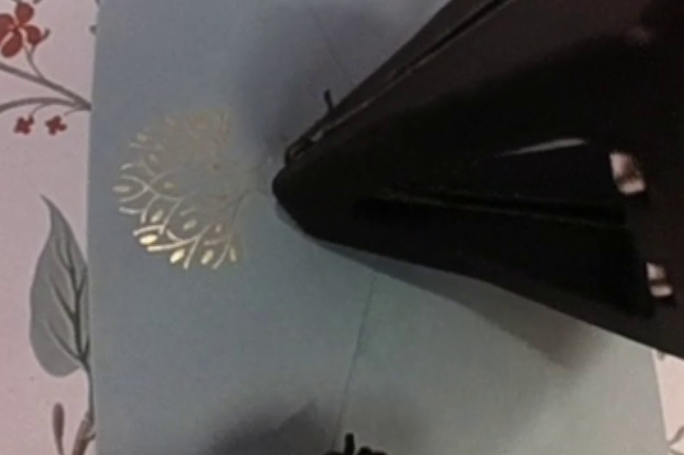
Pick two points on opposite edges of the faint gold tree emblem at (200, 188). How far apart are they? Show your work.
Real size ≈ 2.4 cm
Endpoints: (121, 167), (244, 201)
Apparent size = √((244 - 121)² + (201 - 167)²) = 128 px
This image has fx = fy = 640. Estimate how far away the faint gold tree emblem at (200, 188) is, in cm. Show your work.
Distance = focal length × real size / apparent size = 640 × 2.4 / 128 = 12.0 cm
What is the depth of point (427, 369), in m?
0.11
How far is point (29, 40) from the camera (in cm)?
12.0
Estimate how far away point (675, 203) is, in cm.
6.2
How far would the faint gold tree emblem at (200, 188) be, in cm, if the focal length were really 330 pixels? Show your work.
Distance = focal length × real size / apparent size = 330 × 2.4 / 128 = 6.2 cm
